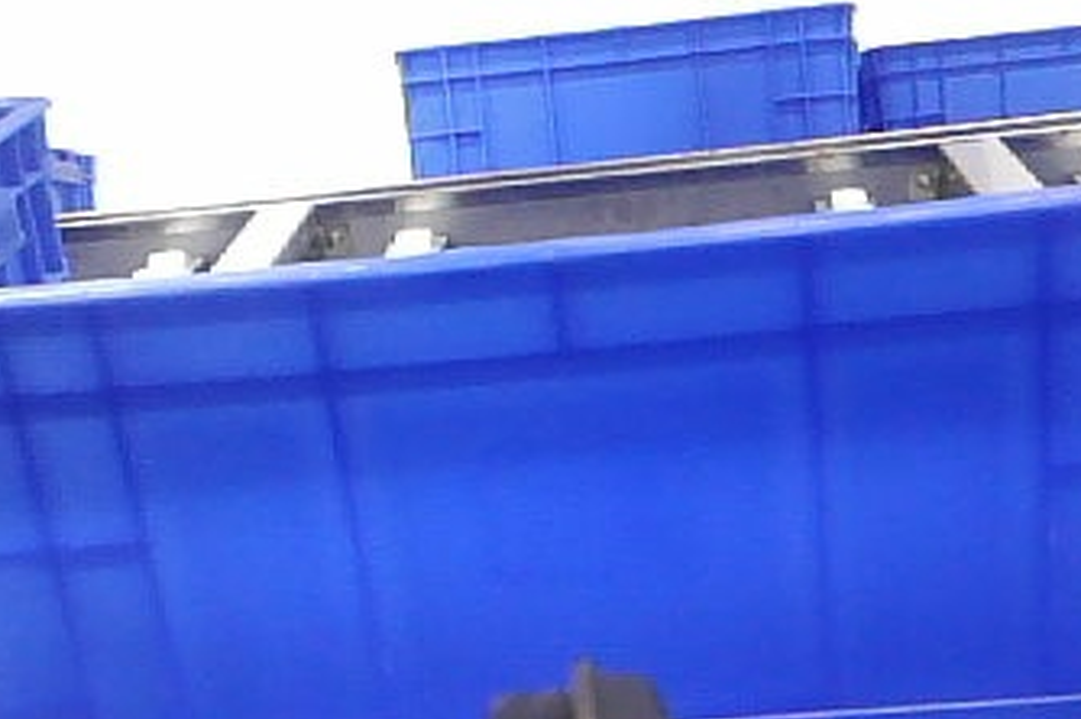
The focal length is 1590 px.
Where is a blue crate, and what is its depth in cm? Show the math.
Location: (729, 82)
Endpoints: (408, 115), (852, 68)
Apparent size = √((852 − 408)² + (115 − 68)²) = 446 px
Physical size ≈ 41.3 cm
Distance = focal length × physical size ÷ apparent size = 1590 × 41.3 ÷ 446 = 147.2 cm
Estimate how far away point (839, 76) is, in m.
1.465
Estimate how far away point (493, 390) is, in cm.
45.7
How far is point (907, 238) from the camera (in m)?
0.436
